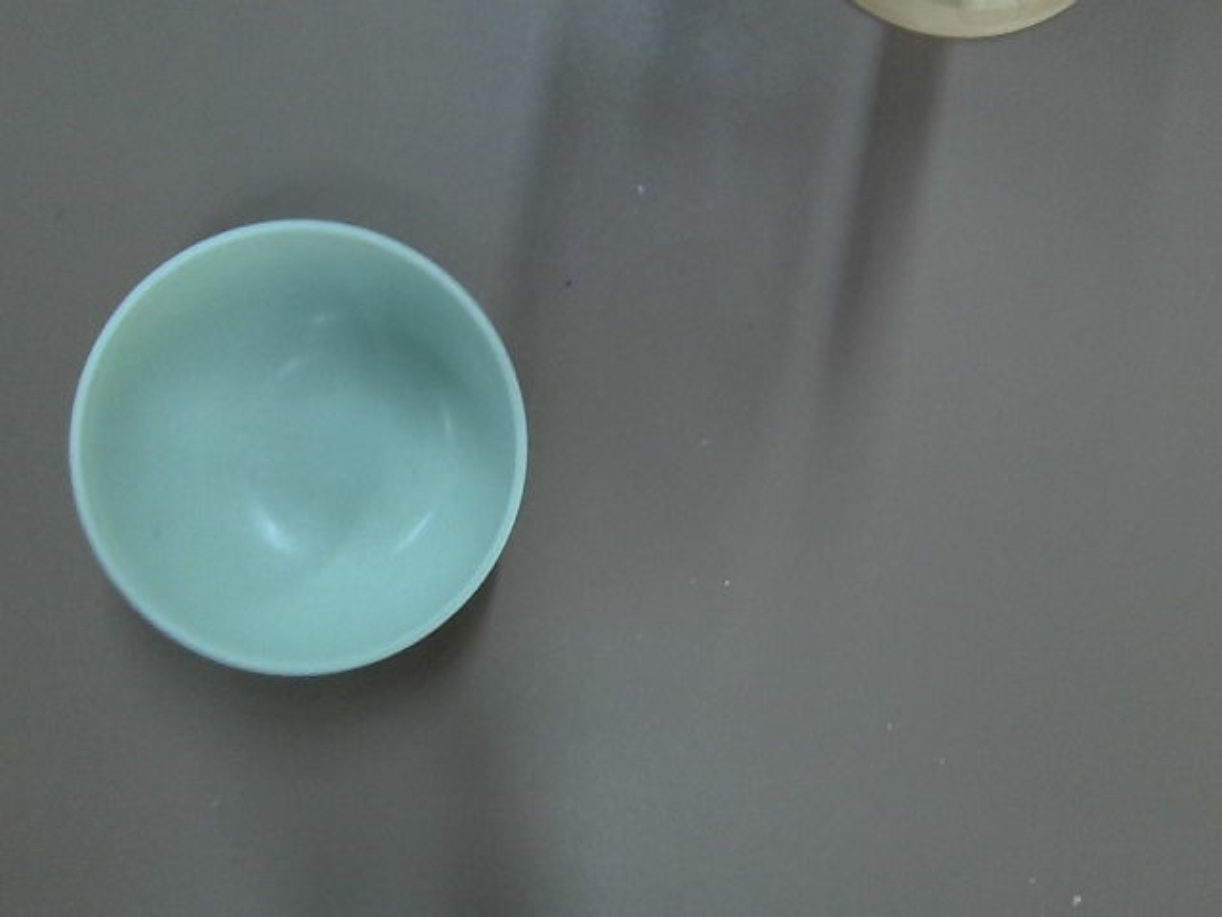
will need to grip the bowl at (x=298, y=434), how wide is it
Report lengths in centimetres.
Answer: 13.5
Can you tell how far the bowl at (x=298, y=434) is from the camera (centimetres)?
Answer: 31.5
